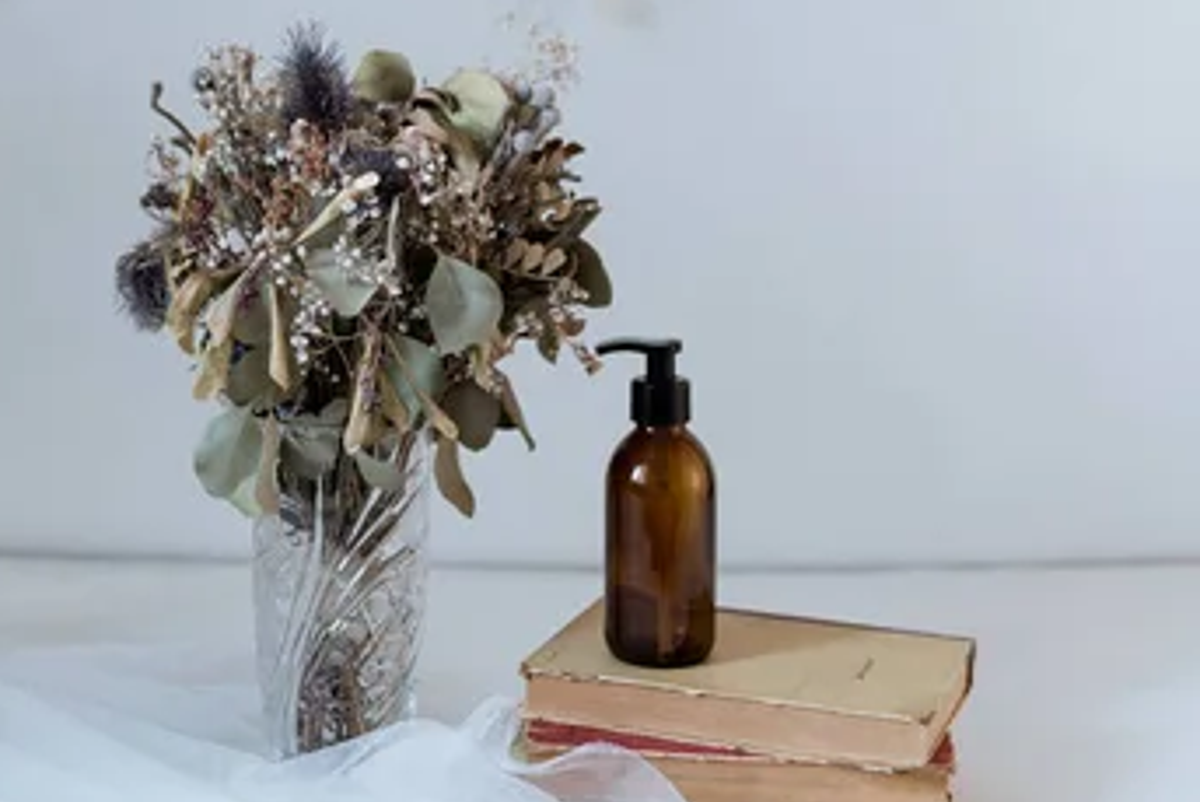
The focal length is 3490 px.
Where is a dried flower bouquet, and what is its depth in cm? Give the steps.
Pixel: (362, 264)
Endpoints: (197, 471), (558, 43)
Span in pixels = sqrt((558 - 197)**2 + (471 - 43)**2) = 560 px
Real span ~ 26.2 cm
Depth = focal length * real span / span in pixels = 3490 * 26.2 / 560 = 163.3 cm
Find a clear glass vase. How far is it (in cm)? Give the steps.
Pixel: (341, 604)
Endpoints: (313, 747), (414, 439)
Span in pixels = sqrt((414 - 313)**2 + (747 - 439)**2) = 324 px
Real span ~ 15.6 cm
Depth = focal length * real span / span in pixels = 3490 * 15.6 / 324 = 168.0 cm
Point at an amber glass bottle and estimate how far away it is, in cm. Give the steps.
Pixel: (659, 523)
Endpoints: (655, 344), (662, 667)
Span in pixels = sqrt((662 - 655)**2 + (667 - 344)**2) = 323 px
Real span ~ 15.5 cm
Depth = focal length * real span / span in pixels = 3490 * 15.5 / 323 = 167.5 cm
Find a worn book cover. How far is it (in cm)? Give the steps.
Pixel: (767, 688)
Endpoints: (526, 681), (963, 695)
Span in pixels = sqrt((963 - 526)**2 + (695 - 681)**2) = 437 px
Real span ~ 20.6 cm
Depth = focal length * real span / span in pixels = 3490 * 20.6 / 437 = 164.5 cm
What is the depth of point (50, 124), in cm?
211.4
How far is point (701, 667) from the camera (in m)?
1.665
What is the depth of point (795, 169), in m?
2.105
